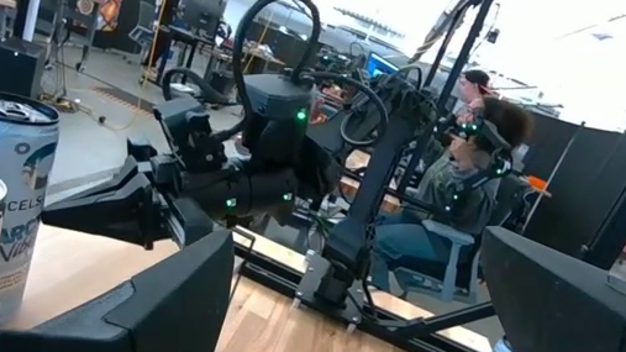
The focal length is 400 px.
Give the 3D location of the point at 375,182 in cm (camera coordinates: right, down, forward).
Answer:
(10.4, 1.0, 65.7)

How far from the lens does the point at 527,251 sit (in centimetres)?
8.6

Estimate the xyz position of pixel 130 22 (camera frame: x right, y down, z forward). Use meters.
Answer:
(-2.515, -2.108, 5.540)

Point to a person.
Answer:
(466, 189)

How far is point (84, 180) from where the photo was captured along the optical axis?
265.5 cm

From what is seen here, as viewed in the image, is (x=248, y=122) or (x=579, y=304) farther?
(x=248, y=122)

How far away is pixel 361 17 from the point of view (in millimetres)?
5083

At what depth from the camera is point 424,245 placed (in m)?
2.059

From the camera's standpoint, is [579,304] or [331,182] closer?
[579,304]

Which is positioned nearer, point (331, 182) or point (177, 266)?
point (177, 266)

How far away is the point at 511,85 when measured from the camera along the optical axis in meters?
4.486

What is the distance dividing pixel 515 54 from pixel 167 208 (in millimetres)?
4951

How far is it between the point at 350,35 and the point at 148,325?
17.853 ft

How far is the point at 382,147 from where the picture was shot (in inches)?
25.02

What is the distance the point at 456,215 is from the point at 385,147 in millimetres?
1524

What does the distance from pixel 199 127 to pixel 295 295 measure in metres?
0.483

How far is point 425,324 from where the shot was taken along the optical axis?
2.338ft

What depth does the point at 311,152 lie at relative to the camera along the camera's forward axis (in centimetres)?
40.1
